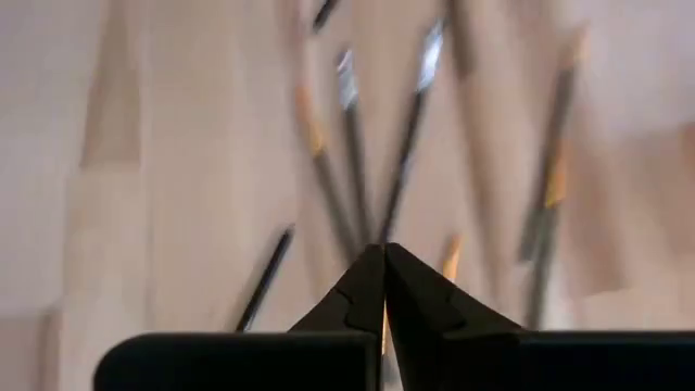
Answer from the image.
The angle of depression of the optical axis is 80°.
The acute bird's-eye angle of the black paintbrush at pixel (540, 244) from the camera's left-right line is 74°.
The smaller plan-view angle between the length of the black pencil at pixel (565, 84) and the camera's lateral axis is 71°.
